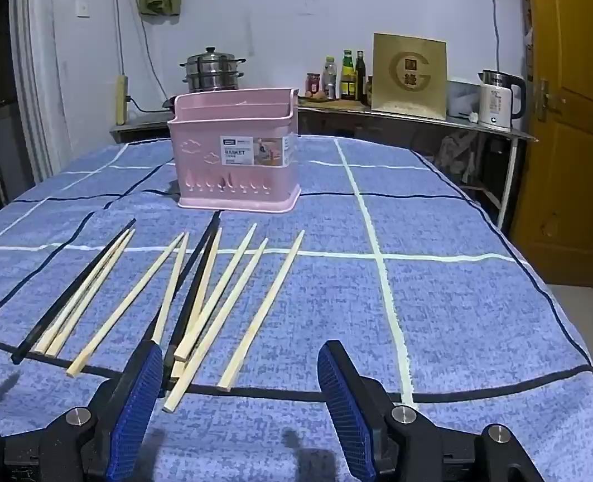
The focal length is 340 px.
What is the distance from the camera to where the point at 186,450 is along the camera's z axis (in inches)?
4.69

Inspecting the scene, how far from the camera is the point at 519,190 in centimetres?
130.1

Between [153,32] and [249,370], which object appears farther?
[153,32]

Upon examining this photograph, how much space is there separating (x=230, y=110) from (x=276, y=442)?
1.196 ft

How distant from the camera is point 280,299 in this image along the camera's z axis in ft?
0.832

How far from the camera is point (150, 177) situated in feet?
1.716

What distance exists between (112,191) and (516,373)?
1.779 ft

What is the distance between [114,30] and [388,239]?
5.189 ft

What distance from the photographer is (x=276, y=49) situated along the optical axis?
1.562 m

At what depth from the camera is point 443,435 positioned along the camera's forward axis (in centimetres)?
7.3

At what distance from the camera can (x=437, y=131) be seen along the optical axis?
1525 mm

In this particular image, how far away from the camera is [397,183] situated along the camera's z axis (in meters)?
0.494

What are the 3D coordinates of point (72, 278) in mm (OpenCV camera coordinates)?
(-205, 33, 267)

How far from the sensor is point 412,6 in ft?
4.453

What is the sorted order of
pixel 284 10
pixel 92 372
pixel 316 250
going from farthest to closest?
pixel 284 10, pixel 316 250, pixel 92 372

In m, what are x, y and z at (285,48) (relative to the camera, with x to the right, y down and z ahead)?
(-0.020, -0.979, 1.554)

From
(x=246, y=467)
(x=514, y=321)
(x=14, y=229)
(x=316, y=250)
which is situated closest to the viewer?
(x=246, y=467)

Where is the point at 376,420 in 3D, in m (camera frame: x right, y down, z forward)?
(0.021, 0.043, 0.075)

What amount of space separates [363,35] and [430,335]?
167.5 centimetres

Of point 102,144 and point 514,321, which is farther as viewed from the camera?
point 102,144

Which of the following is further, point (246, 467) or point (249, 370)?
point (249, 370)

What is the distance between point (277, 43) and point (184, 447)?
5.896ft

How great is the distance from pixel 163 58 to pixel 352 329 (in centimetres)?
192.7
